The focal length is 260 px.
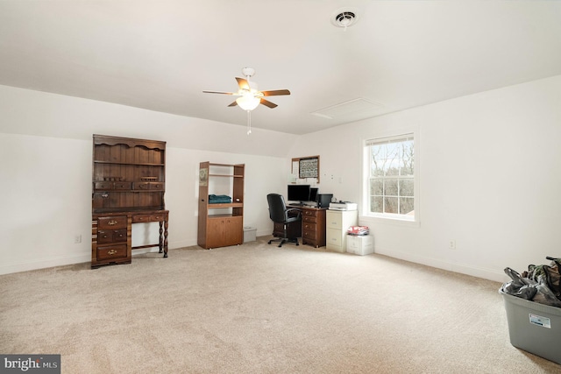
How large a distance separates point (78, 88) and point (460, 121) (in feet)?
17.0

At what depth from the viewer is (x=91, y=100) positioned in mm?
3850

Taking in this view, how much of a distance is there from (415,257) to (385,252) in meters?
0.52

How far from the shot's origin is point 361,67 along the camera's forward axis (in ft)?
9.09

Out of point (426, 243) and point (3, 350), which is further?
point (426, 243)

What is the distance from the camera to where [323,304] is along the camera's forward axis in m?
2.72

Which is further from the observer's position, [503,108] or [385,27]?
[503,108]

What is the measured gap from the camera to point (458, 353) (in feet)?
6.37

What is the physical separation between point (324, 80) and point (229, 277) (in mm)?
2786

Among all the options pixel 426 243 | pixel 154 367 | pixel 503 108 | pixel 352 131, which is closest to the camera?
pixel 154 367

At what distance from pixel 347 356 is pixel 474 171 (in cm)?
308

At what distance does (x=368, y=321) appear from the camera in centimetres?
238

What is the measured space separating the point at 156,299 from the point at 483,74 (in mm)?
4364

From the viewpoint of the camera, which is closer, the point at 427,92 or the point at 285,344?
the point at 285,344

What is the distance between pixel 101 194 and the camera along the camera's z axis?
171 inches

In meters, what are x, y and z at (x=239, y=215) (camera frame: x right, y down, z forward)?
(-0.84, 0.60, 5.43)

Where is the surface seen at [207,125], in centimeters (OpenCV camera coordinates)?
(-141, -118, 506)

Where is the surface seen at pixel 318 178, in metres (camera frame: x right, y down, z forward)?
(0.87, -0.20, 5.95)

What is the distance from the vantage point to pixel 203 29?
83.1 inches

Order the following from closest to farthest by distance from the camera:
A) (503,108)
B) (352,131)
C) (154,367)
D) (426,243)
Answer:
1. (154,367)
2. (503,108)
3. (426,243)
4. (352,131)

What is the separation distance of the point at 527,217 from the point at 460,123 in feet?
4.70

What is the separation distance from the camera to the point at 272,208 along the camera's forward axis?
17.4 ft

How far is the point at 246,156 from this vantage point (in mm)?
6219
